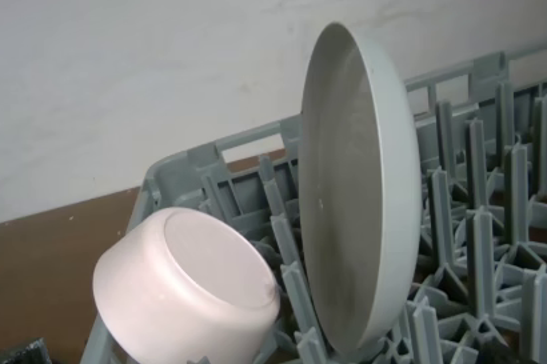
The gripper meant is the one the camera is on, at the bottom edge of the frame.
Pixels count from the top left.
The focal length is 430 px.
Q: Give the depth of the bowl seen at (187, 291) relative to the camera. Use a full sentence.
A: The distance from the camera to the bowl seen at (187, 291) is 8.7 inches.
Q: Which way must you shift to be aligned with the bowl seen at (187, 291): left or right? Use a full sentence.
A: For alignment with the bowl seen at (187, 291), the direction of travel is left.
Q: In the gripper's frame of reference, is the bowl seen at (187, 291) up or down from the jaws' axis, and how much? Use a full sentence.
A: The up/down offset of the bowl seen at (187, 291) from the tool axis, in the gripper's own frame, is 2.4 inches down.
